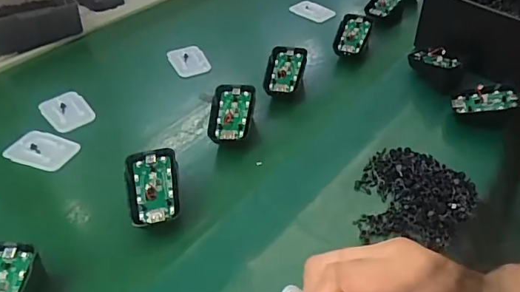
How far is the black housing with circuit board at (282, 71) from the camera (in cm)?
53.5
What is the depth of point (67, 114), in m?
0.507
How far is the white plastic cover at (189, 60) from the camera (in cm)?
59.9
